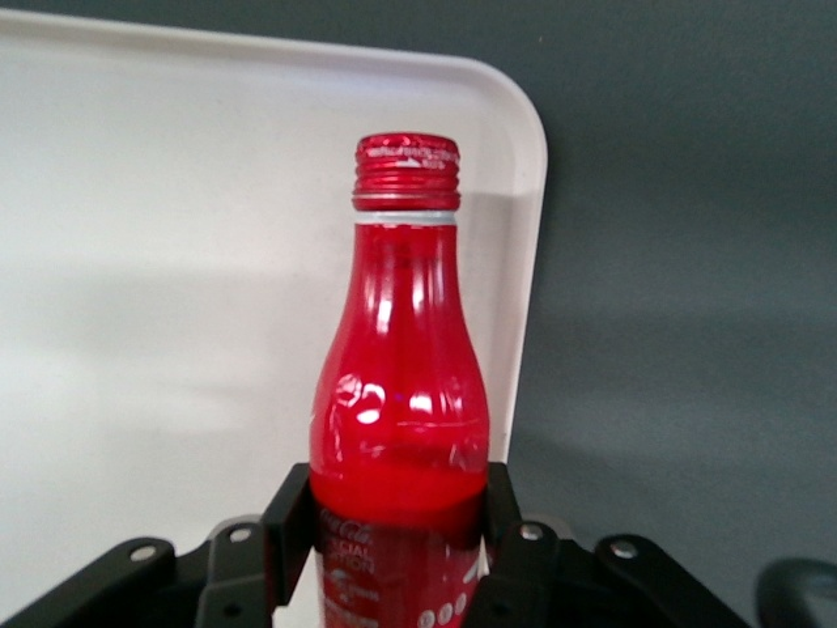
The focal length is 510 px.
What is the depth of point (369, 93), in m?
0.192
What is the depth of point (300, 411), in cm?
20.5
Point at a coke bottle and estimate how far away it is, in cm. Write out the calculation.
Position in the image: (399, 380)
Edge pixels: (319, 380), (481, 380)
Size in the image = 481 - 319 = 162 px
Actual size ≈ 4.1 cm
Depth = focal length * actual size / size in the image = 510 * 4.1 / 162 = 12.9 cm
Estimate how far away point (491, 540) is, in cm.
12.0
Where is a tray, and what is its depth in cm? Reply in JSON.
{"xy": [170, 262], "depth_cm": 20.0}
